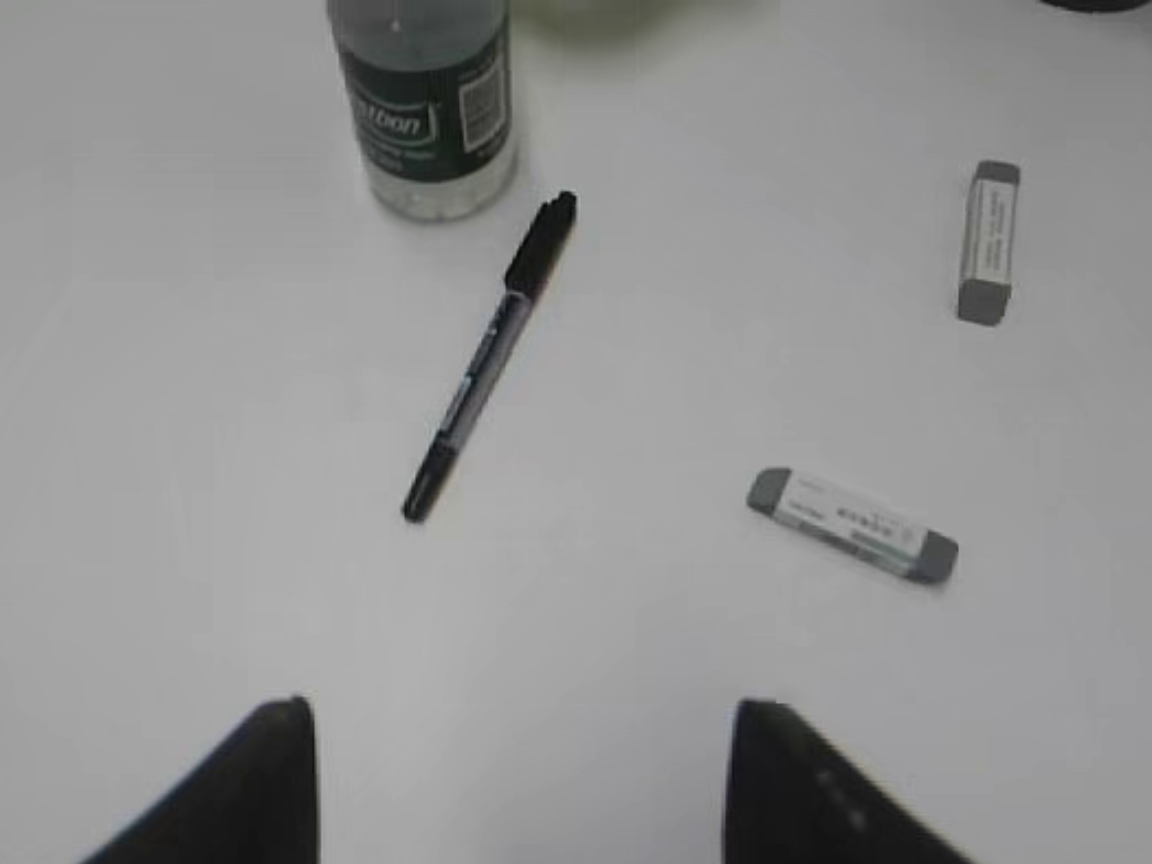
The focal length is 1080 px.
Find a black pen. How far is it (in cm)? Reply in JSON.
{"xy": [535, 258], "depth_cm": 39.3}
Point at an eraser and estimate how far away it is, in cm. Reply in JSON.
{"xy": [986, 269], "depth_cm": 38.2}
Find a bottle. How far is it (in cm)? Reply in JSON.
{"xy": [423, 60], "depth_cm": 33.9}
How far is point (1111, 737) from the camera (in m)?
0.33
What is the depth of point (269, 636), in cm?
34.9
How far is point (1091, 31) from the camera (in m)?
0.44
